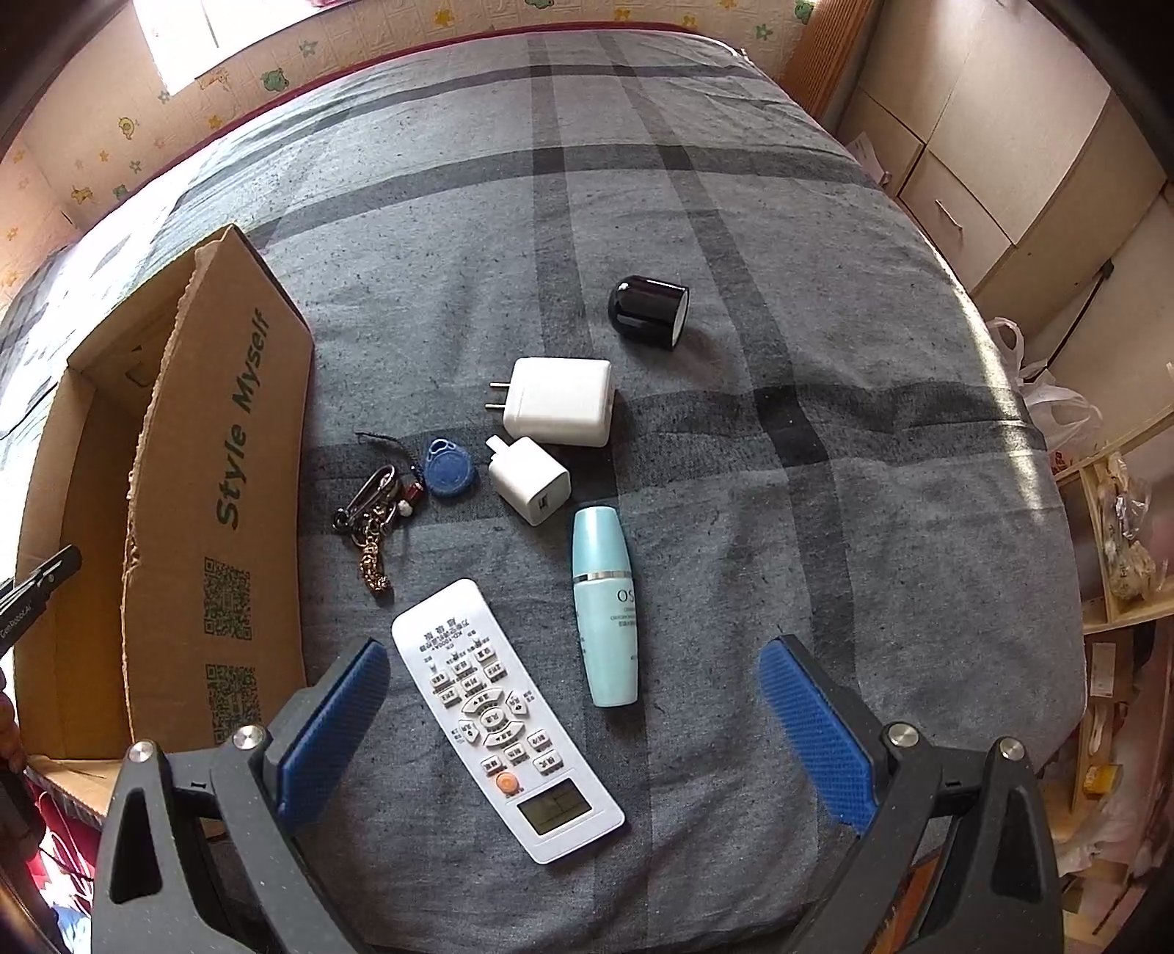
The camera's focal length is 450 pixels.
Which of the two, the white remote or the pale blue bottle, is physically smaller?
the pale blue bottle
Across the image, toward the pale blue bottle, which way does the cardboard box near (x=202, y=577) need to go? Left or right?
right
If the robot picked up the small white charger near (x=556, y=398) and carried it over to the pale blue bottle, would it move up or down in the image?
down
is the small white charger more than 10cm across
Answer yes or no.
no
